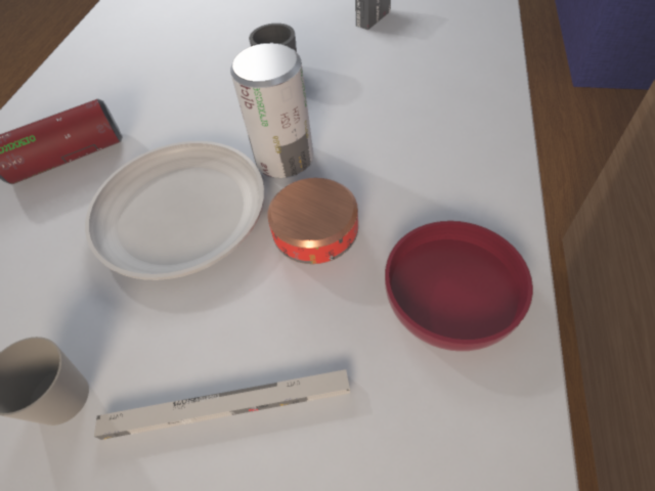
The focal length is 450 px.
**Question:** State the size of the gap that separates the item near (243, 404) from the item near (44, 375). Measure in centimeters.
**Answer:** 2cm

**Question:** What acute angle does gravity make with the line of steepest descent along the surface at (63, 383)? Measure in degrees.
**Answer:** 8 degrees

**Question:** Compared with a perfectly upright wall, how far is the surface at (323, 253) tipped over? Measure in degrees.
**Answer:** 0 degrees

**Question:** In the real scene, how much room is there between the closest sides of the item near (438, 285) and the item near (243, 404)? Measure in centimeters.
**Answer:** 6cm

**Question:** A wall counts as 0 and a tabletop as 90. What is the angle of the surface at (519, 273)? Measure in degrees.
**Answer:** 8 degrees

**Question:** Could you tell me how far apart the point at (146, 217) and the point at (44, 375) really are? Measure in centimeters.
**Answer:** 18cm

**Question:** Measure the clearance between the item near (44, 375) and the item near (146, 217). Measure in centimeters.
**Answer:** 9cm

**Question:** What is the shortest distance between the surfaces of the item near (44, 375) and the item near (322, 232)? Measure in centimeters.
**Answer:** 19cm

